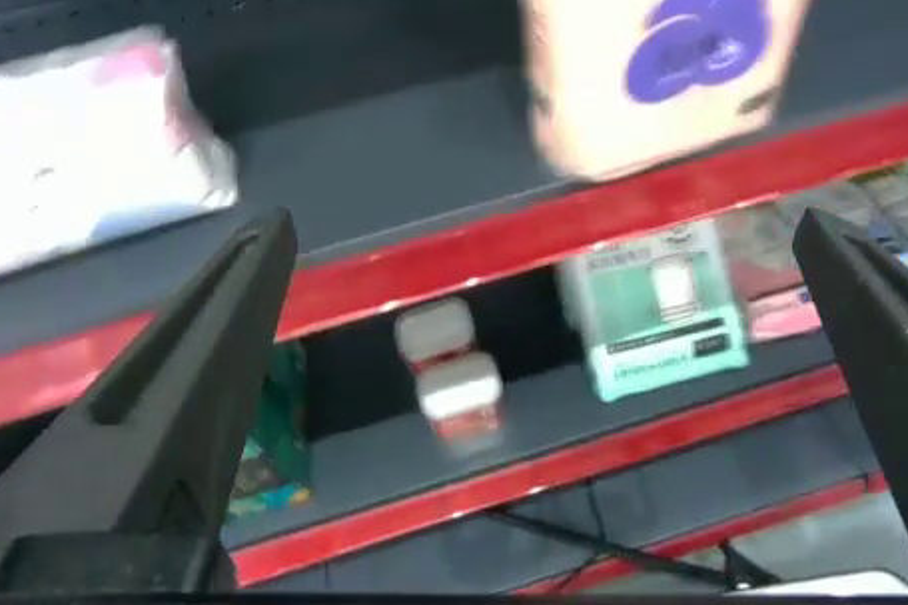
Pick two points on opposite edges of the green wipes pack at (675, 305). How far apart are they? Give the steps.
True size ≈ 17.8 cm
Edge pixels: (581, 332), (731, 290)
Size in pixels = sqrt((731 - 581)^2 + (332 - 290)^2) = 156 px
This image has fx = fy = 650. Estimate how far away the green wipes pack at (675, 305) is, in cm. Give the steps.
Distance = focal length * true size / size in pixels = 650 * 17.8 / 156 = 74.2 cm
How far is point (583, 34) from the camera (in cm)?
31.8
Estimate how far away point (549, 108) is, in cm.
37.4
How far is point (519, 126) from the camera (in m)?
0.428
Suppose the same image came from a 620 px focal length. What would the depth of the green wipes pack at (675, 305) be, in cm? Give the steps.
Distance = focal length * true size / size in pixels = 620 * 17.8 / 156 = 70.7 cm
